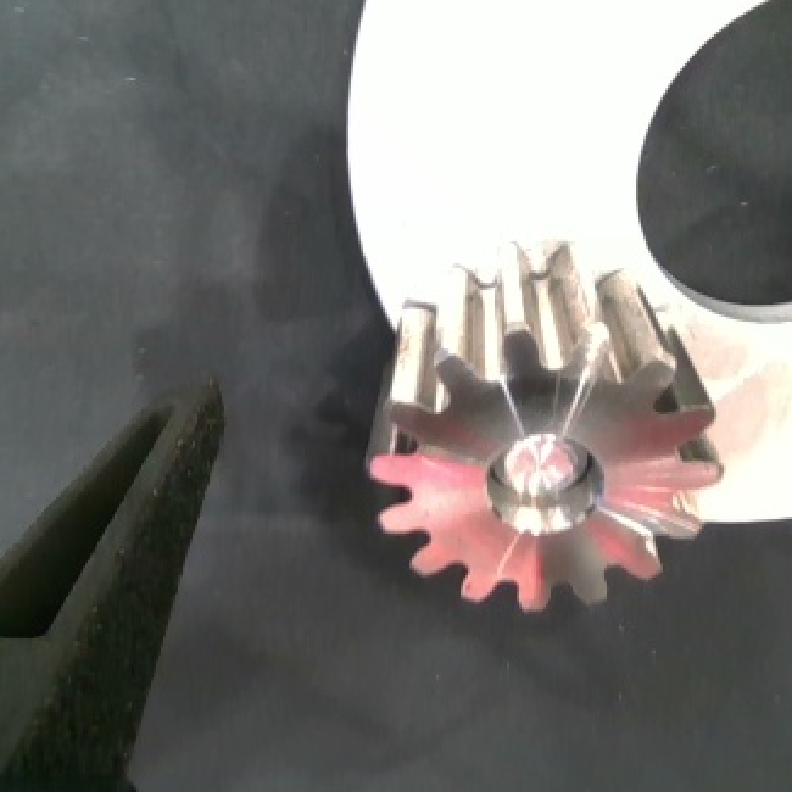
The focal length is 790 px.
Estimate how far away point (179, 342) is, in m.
0.148
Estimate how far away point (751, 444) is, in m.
0.147
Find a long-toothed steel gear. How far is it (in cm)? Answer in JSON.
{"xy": [542, 444], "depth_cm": 11.5}
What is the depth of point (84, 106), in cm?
12.4
